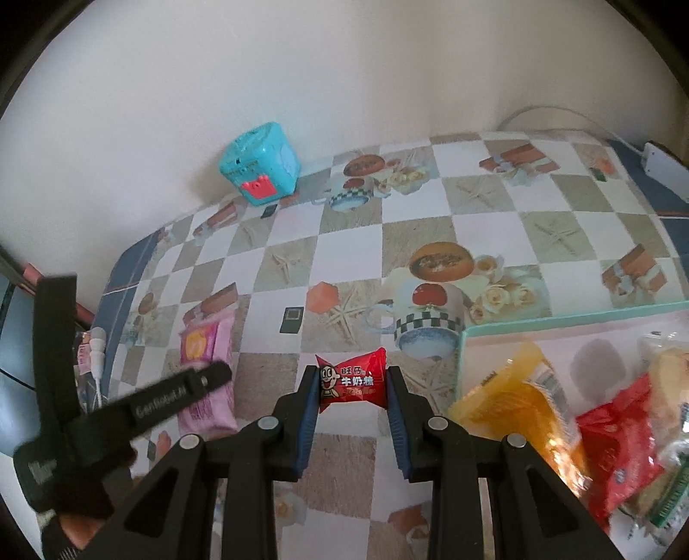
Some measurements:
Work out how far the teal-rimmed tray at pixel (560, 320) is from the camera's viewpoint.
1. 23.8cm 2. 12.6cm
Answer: 2
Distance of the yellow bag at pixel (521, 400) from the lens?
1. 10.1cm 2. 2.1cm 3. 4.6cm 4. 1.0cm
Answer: 1
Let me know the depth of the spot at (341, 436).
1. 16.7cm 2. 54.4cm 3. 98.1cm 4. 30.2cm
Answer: 1
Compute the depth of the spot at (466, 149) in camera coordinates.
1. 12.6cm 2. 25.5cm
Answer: 2
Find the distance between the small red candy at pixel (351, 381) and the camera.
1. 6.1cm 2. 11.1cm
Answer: 2
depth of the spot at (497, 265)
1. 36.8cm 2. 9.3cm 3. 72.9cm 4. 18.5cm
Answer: 4
